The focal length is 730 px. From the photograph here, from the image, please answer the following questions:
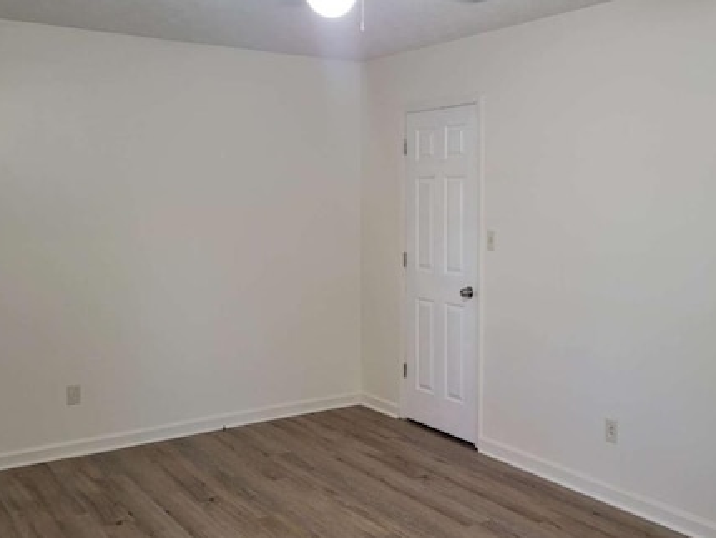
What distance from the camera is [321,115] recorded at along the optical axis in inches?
208

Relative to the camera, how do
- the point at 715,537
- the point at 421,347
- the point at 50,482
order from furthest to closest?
the point at 421,347, the point at 50,482, the point at 715,537

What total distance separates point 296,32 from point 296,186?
3.97ft

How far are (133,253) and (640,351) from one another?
10.0 ft

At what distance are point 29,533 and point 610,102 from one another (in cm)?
346

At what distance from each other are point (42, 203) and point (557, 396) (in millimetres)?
3151

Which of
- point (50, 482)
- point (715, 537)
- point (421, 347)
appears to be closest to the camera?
point (715, 537)

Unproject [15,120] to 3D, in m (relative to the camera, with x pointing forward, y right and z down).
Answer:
(4.24, -1.93, -0.85)

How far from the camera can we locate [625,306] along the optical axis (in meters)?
3.59

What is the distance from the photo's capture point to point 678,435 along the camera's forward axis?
11.1ft

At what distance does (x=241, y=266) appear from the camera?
16.6ft

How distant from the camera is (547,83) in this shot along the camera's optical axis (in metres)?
3.92

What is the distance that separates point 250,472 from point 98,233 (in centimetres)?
171

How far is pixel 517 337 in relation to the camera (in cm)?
423

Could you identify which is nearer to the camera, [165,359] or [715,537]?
[715,537]

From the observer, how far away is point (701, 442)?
3271mm

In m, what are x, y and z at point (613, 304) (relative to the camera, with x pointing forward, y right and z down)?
(3.65, 1.30, 0.18)

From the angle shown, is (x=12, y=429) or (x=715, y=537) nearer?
(x=715, y=537)

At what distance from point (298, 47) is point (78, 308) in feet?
7.06

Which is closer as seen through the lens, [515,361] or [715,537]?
[715,537]

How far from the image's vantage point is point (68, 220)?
4450mm

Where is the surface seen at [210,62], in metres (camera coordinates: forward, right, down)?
(4.80, -0.97, -1.36)

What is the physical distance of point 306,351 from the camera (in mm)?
5357
